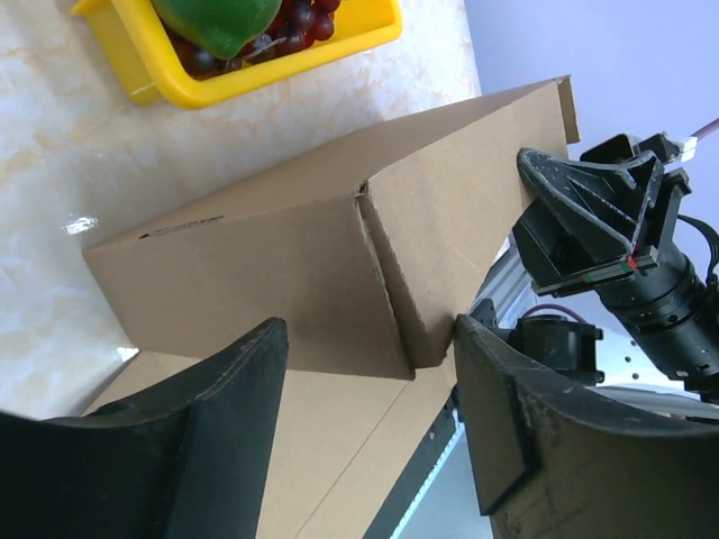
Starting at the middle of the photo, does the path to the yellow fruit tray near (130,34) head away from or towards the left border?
towards
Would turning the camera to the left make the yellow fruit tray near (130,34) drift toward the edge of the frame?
no
